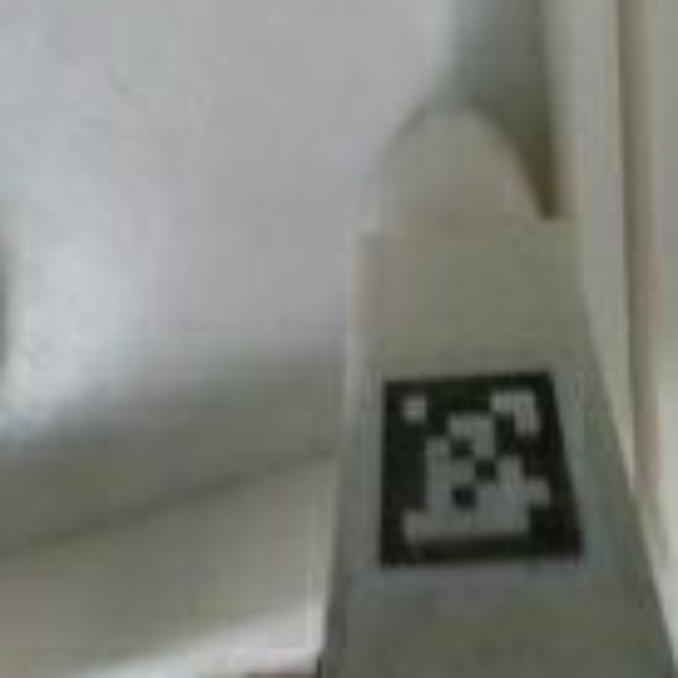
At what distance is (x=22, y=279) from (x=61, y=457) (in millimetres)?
21

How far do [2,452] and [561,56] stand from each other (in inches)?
4.33

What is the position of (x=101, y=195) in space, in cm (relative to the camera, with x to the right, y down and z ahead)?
(-4.0, -1.4, 14.0)

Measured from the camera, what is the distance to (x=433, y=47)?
12.9 cm

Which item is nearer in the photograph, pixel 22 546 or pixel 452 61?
pixel 452 61

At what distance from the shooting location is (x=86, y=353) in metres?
0.149

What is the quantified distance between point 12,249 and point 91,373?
0.058ft

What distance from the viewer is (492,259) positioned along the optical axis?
102mm

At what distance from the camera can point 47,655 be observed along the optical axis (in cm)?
14.3

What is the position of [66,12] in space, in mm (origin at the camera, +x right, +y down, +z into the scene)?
(-43, -30, 132)

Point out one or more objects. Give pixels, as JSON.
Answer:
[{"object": "leg", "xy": [477, 522]}]

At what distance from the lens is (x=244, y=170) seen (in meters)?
0.138

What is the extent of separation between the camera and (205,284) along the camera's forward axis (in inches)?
5.67

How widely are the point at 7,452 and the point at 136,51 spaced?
0.053 metres

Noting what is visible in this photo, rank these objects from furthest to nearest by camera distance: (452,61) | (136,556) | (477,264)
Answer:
(136,556) → (452,61) → (477,264)

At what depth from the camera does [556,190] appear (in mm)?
131

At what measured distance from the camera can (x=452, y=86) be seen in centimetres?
13.1

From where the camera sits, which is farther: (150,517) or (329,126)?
(150,517)
